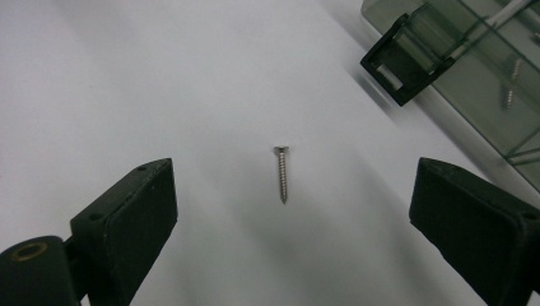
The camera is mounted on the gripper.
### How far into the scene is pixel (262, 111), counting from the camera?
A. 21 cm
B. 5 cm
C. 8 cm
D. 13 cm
D

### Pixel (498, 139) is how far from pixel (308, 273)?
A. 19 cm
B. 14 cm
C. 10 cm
C

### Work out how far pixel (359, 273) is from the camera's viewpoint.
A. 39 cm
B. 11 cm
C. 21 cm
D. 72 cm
B

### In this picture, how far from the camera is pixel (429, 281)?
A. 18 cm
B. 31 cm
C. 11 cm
C

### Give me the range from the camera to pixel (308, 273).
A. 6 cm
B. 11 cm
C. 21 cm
B

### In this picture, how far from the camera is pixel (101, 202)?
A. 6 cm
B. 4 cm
A

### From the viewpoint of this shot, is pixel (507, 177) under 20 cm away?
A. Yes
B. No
A

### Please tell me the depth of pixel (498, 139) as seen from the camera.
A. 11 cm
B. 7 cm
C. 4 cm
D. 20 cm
A

